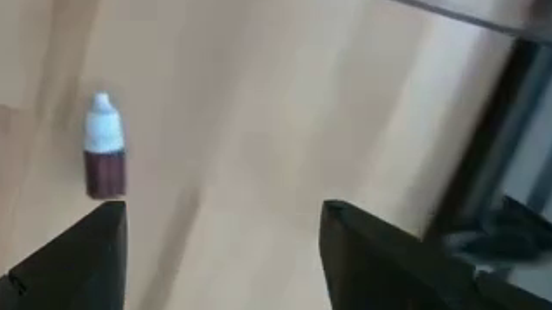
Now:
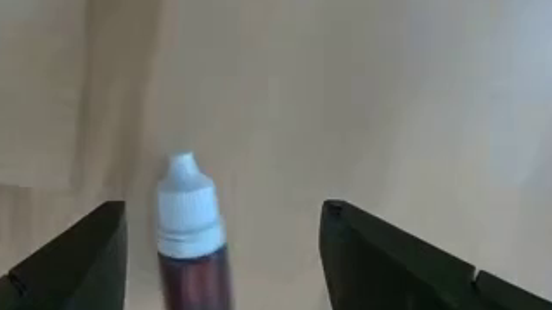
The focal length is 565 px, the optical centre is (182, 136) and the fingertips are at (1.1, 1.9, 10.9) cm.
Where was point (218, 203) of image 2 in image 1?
[121, 121]
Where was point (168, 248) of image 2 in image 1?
[90, 147]
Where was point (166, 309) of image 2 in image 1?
[86, 184]
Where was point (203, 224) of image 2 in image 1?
[112, 133]
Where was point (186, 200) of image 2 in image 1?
[102, 120]
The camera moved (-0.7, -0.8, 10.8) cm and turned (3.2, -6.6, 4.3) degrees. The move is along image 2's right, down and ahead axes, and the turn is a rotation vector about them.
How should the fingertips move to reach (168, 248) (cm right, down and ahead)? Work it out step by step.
In image 1: (90, 147)
Lens distortion: small
Without the rotation = (90, 147) rotated by (-3.2, 6.6, -4.3) degrees = (158, 183)
Disparity in y = 183 − 248 = -65 px
Pixels from centre = 183 − 136 = 47 px
Depth = (focal length × move down − pixels from centre × move ahead) / disparity = (565 × (-0.8) − 47 × 10.8) / (-65) = (-452 − 507.6) / (-65) = -959.6 / (-65) = 14.8 cm
Right of the camera = (x − centre x) × depth / focal length = (168 − 182) × 14.8 / 565 = -0.4 cm
Down from the camera = (y − centre y) × depth / focal length = (248 − 136) × 14.8 / 565 = 2.9 cm
From the fingertips = (right, down, depth) − fingertips = (-0.4, 2.9, 14.8) − (1.1, 1.9, 10.9) = (-1.5, 1.0, 3.9) cm
Between the fingers? no
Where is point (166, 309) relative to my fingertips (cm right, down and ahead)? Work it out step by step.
In image 1: (86, 184)
Lens distortion: small
Without the rotation = (86, 184) rotated by (-3.2, 6.6, -4.3) degrees = (157, 220)
Disparity in y = 220 − 309 = -89 px
Pixels from centre = 220 − 136 = 84 px
Depth = (focal length × move down − pixels from centre × move ahead) / disparity = (565 × (-0.8) − 84 × 10.8) / (-89) = (-452 − 907.2) / (-89) = -1359.2 / (-89) = 15.3 cm
Right of the camera = (x − centre x) × depth / focal length = (166 − 182) × 15.3 / 565 = -0.4 cm
Down from the camera = (y − centre y) × depth / focal length = (309 − 136) × 15.3 / 565 = 4.7 cm
From the fingertips = (right, down, depth) − fingertips = (-0.4, 4.7, 15.3) − (1.1, 1.9, 10.9) = (-1.5, 2.8, 4.4) cm
Between the fingers? no
